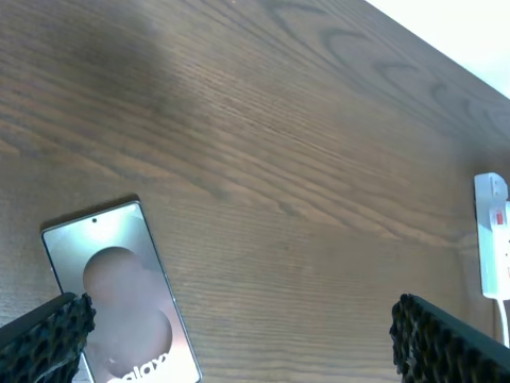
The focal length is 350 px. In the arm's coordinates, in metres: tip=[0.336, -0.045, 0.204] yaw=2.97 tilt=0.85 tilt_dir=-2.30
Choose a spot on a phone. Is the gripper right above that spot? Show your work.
Phone: at (104, 256)
Where the gripper would land: (103, 285)
Error right in the picture ≈ -0.002 m
Error up in the picture ≈ 0.022 m
Picture right, in the arm's axes = (cos(yaw), sin(yaw)) = (cos(2.97), sin(2.97)) = (-0.985, 0.171)
Picture up, in the arm's axes = (-sin(yaw), cos(yaw)) = (-0.171, -0.985)
Move = error right × picture right + error up × picture up = -0.002 × (-0.985, 0.171) + 0.022 × (-0.171, -0.985) = (-0.002, -0.022) m
Goal = tip + move = (0.336, -0.045) + (-0.002, -0.022) = (0.334, -0.067) m
Length of the move = √((-0.002)² + (-0.022)²) = 0.022 m
Lined up (within 0.02 m)? 0.022 ≥ 0.02, so no
